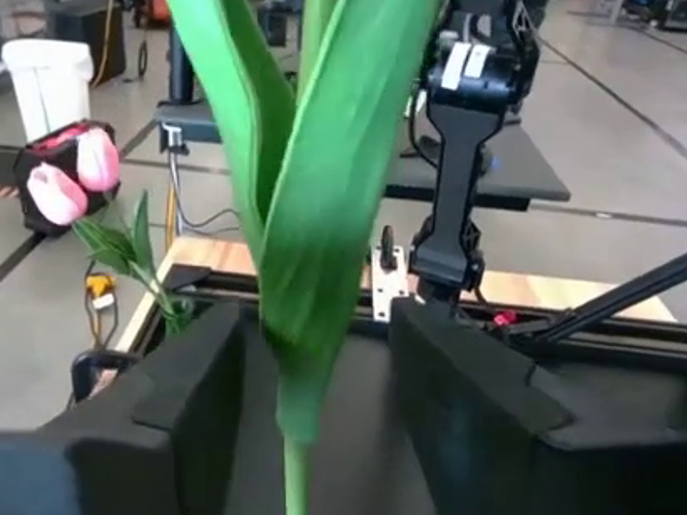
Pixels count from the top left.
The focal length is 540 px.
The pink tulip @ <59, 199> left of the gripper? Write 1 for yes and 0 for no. 1
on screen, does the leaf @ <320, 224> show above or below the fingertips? above
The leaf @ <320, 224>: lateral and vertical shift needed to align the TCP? 0.1 in to the left, 0.9 in up
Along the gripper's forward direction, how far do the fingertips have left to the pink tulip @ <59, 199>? around 11.2 in
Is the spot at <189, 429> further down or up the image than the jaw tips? down
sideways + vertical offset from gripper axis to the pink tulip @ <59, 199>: 6.6 in to the left, 2.5 in down
